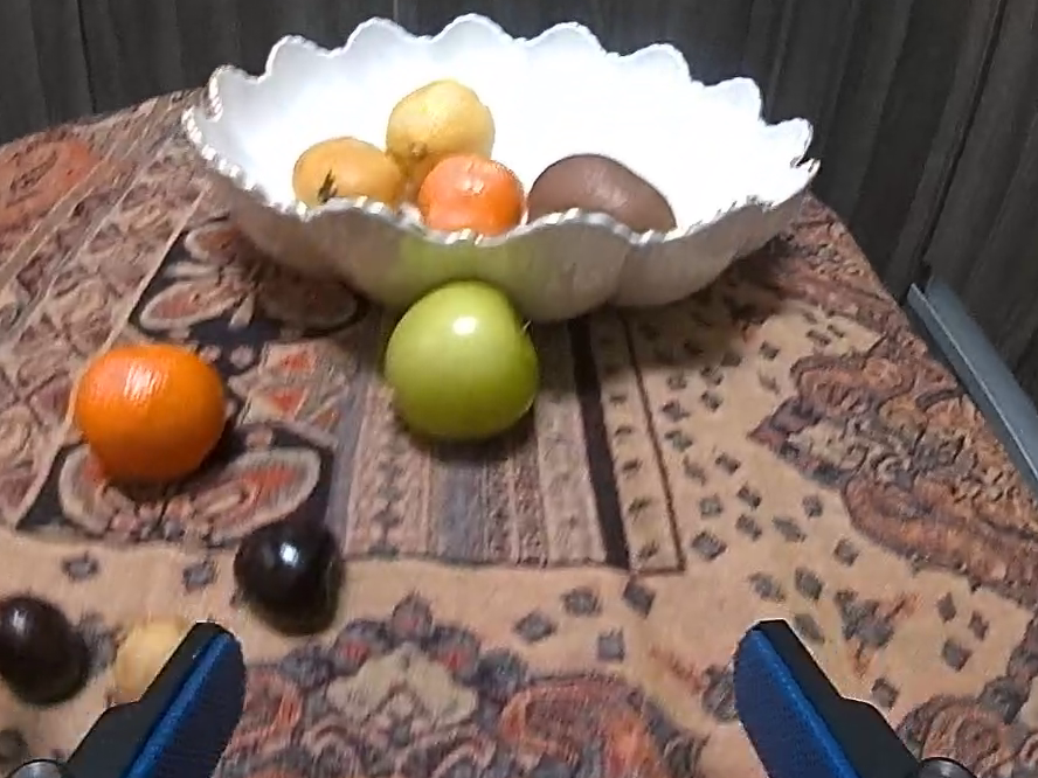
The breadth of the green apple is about 4.4 centimeters.
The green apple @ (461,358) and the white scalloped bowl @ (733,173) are 20.3 centimeters apart.
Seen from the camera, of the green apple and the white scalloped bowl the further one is the white scalloped bowl.
